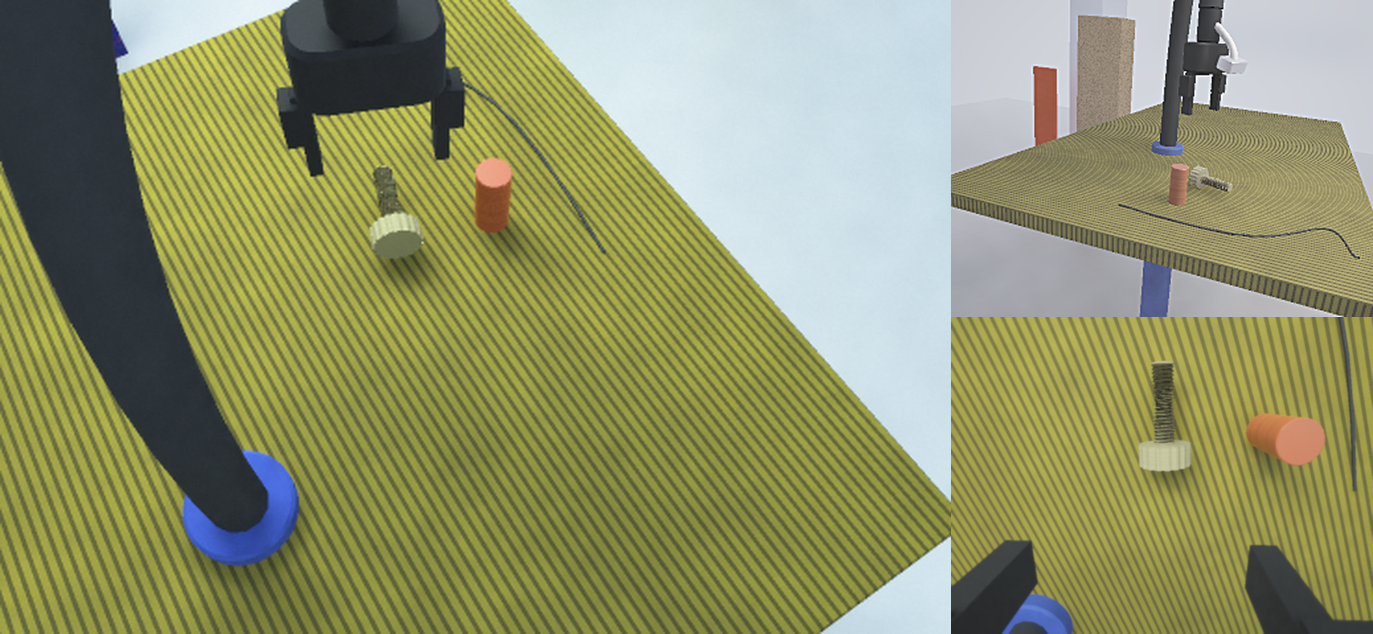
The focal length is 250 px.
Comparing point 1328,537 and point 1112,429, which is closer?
point 1112,429

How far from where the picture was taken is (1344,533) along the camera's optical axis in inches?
10.81

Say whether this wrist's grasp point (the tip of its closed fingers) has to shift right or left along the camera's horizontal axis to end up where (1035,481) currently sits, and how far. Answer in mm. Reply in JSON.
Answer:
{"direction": "left", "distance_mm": 127}

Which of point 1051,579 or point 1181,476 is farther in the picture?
point 1051,579

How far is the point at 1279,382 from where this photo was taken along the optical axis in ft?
0.771

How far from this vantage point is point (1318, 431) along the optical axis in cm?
17.4

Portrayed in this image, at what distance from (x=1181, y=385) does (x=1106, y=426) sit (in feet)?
0.275

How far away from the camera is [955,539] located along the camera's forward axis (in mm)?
294

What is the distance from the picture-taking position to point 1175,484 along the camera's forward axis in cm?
26.6

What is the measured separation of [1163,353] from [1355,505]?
0.821ft

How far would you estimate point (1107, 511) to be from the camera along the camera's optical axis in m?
0.277

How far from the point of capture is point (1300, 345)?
0.226m

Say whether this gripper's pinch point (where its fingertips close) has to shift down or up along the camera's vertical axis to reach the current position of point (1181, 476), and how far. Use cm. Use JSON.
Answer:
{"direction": "up", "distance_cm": 3.5}

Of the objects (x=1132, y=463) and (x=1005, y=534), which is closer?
(x=1132, y=463)

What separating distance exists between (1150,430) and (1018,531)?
0.628 ft

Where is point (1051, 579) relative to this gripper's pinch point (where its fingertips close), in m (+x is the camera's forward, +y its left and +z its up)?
(0.201, 0.125, -0.090)

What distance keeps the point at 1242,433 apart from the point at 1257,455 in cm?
2.8

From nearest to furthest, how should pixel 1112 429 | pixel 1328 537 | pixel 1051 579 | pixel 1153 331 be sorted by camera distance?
pixel 1153 331
pixel 1112 429
pixel 1328 537
pixel 1051 579

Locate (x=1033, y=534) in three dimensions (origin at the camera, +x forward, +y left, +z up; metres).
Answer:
(0.288, 0.147, -0.068)

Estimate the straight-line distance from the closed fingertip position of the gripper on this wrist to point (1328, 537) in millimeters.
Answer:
260

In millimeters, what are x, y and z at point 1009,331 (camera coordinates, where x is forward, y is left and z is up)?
(231, 140, 132)

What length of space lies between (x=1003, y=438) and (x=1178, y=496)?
19.0cm

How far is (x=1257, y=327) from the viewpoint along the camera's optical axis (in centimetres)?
22.3

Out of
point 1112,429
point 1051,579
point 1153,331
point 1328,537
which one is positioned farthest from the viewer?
point 1051,579

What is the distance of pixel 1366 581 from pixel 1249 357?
28.5 centimetres

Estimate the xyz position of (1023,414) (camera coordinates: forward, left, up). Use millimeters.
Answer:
(251, 138, 60)

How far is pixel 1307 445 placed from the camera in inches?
6.97
